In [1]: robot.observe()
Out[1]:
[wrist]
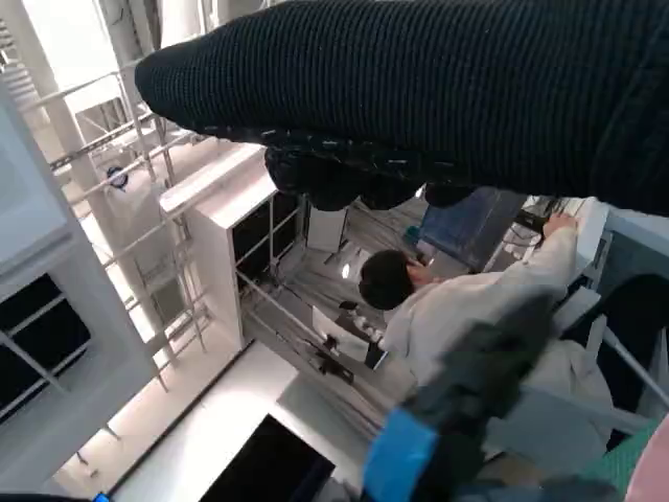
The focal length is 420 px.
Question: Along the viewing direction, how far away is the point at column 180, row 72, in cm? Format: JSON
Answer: {"value_cm": 8.5}

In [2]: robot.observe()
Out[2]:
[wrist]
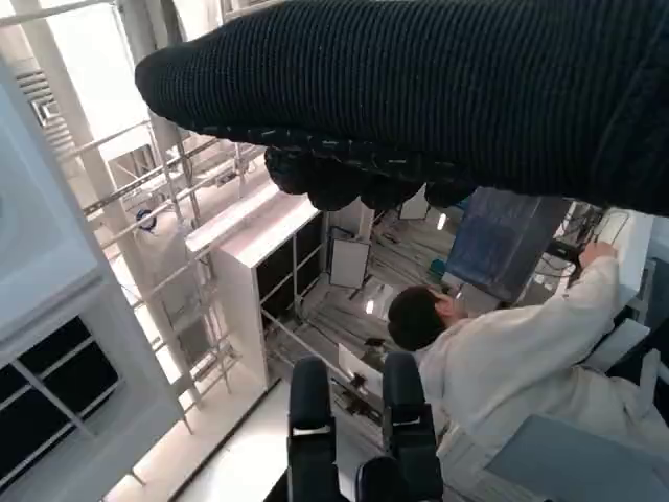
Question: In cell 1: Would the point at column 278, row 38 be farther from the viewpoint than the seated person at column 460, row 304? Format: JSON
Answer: {"value": false}

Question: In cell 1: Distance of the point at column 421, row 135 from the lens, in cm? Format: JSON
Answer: {"value_cm": 7.1}

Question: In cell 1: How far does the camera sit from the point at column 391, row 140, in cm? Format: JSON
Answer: {"value_cm": 7.4}

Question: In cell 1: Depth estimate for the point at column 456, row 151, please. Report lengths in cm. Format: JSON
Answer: {"value_cm": 7.0}

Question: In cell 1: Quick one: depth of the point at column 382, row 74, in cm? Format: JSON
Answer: {"value_cm": 6.9}

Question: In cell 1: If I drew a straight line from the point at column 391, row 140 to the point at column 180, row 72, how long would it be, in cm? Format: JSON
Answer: {"value_cm": 4.6}

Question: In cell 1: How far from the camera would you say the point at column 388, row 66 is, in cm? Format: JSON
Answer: {"value_cm": 6.9}

